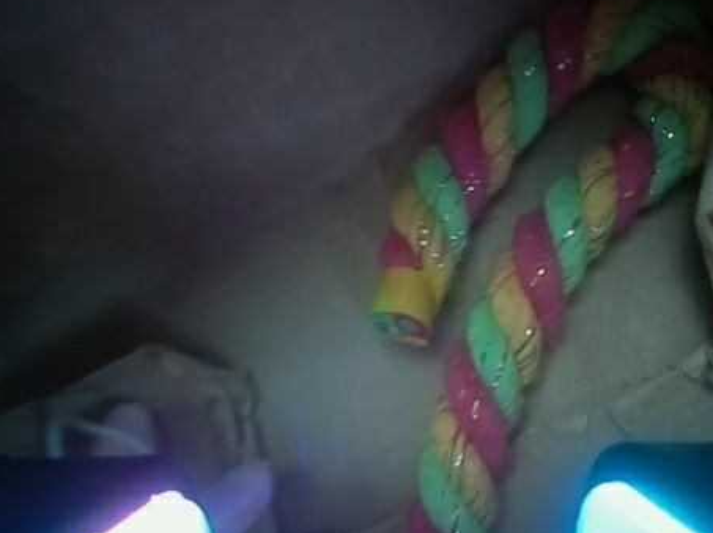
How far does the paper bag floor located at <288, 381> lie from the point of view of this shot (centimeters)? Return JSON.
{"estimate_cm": 11.8}
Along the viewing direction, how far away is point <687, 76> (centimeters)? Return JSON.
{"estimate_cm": 10.7}
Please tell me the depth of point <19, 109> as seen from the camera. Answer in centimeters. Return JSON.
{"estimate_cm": 7.9}
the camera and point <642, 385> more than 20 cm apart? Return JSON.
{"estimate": false}
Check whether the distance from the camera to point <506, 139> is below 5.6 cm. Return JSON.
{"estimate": false}
